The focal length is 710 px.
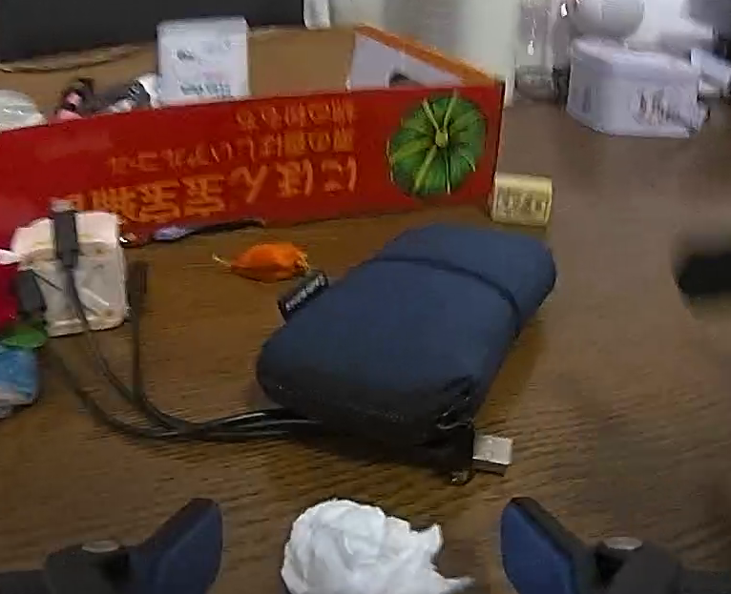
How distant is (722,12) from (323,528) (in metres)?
0.825

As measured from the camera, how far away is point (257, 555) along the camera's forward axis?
0.181m

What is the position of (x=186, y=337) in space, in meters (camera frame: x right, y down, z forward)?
(-0.070, 0.015, 0.273)

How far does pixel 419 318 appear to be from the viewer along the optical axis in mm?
219

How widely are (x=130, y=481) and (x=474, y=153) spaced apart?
0.856 ft

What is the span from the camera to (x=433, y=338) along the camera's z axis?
0.694 ft

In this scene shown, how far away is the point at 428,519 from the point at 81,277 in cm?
16.1

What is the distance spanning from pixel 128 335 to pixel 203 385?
4.9cm

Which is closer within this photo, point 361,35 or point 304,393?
point 304,393

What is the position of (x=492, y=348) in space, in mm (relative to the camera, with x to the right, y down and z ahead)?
(40, 16, 219)

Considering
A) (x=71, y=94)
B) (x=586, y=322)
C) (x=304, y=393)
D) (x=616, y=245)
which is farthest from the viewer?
(x=71, y=94)

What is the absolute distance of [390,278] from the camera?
239mm

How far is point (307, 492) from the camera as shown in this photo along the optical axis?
0.661 ft

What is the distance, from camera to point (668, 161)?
19.65 inches

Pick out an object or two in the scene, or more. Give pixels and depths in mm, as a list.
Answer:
- brown table [655, 461]: 214 mm
- small cream block [522, 200]: 372 mm
- crumpled white tissue [361, 572]: 156 mm
- cream charger [86, 272]: 261 mm
- orange wrapper [268, 259]: 311 mm
- red cardboard box [188, 167]: 330 mm

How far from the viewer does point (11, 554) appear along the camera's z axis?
6.83 inches

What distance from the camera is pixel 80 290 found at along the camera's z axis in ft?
0.862

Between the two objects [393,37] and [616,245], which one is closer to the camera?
[616,245]
